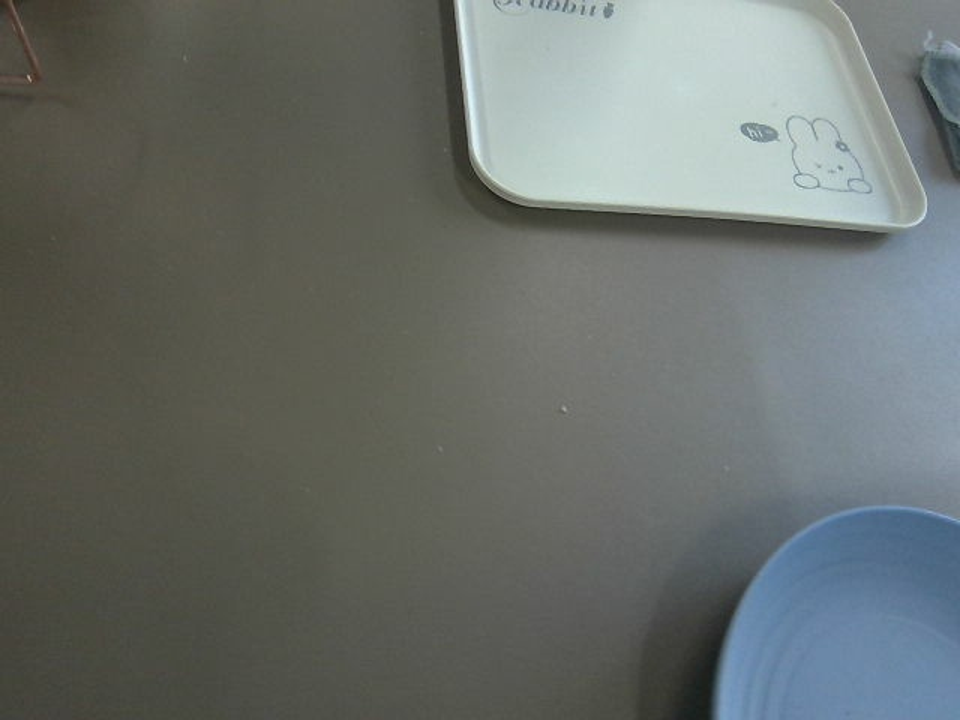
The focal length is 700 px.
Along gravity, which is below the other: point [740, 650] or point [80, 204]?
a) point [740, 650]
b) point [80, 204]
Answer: b) point [80, 204]
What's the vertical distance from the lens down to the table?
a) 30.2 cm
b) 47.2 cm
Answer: a) 30.2 cm
